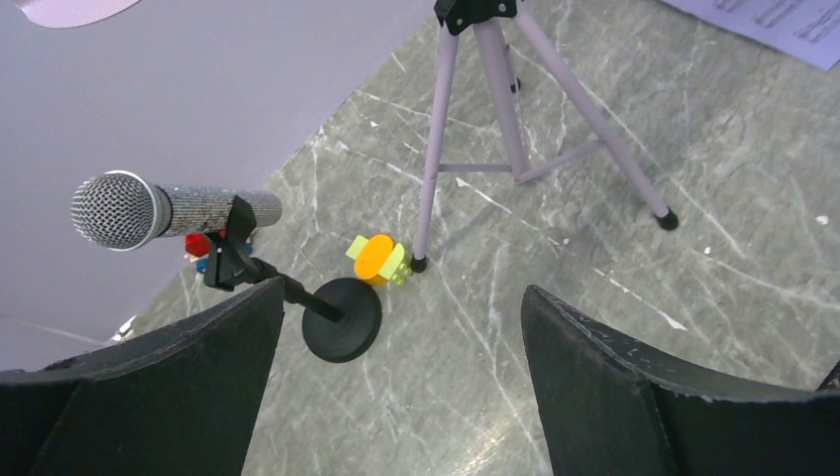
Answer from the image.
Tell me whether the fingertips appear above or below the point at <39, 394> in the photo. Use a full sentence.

In the photo, the fingertips are above the point at <39, 394>.

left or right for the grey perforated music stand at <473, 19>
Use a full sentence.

For alignment with the grey perforated music stand at <473, 19>, the direction of travel is right.

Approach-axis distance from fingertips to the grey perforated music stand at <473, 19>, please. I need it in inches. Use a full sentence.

Looking down the gripper's axis, the fingertips are behind the grey perforated music stand at <473, 19> by 9.4 inches.

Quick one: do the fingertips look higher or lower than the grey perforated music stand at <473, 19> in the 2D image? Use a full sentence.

The fingertips are lower in the 2D image.

